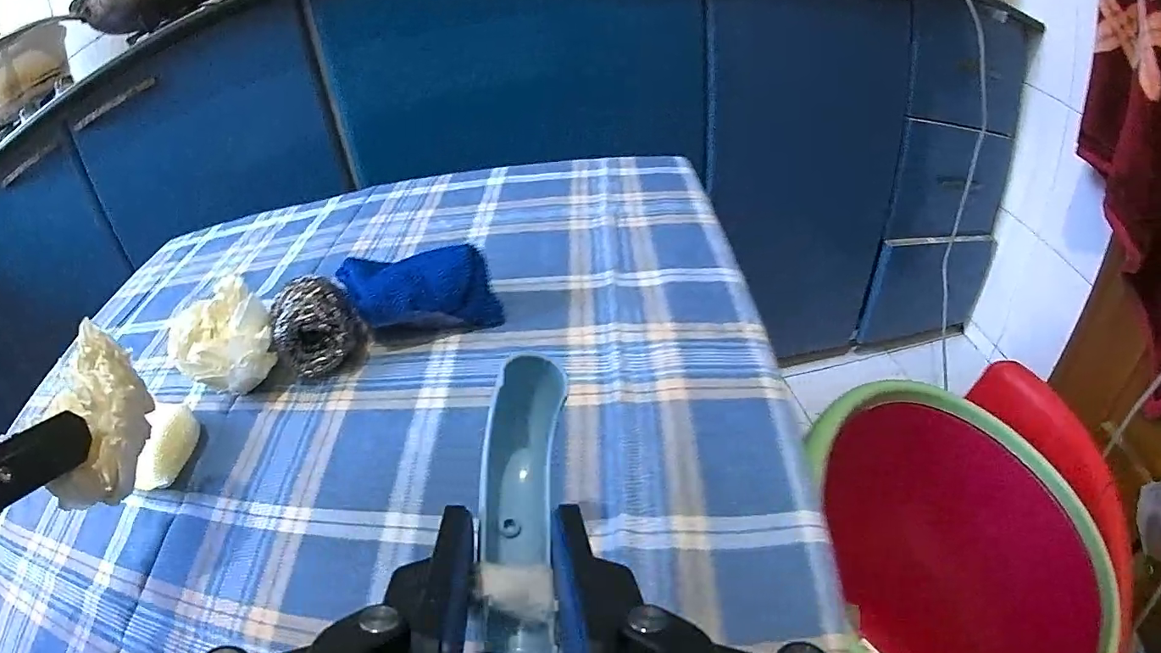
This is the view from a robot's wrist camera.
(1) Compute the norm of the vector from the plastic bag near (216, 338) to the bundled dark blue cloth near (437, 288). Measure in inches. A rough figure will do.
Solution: About 5 in.
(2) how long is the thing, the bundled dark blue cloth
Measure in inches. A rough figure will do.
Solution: My estimate is 3 in.
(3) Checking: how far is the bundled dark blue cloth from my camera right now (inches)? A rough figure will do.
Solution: 10 in, roughly.
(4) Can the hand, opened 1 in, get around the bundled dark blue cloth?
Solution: no
